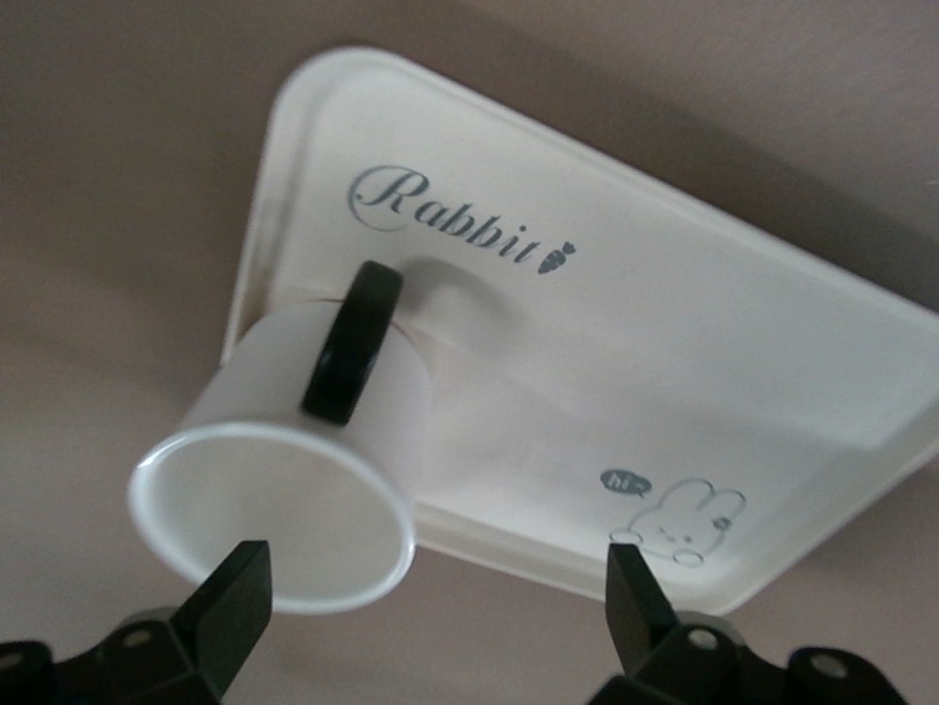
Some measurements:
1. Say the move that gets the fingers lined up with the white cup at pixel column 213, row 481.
The offset is 88 mm to the left and 12 mm up.
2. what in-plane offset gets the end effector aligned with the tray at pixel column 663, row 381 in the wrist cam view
Adjust 95 mm to the right and 44 mm up.
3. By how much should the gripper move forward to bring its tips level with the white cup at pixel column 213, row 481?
50 mm from the fingertips.
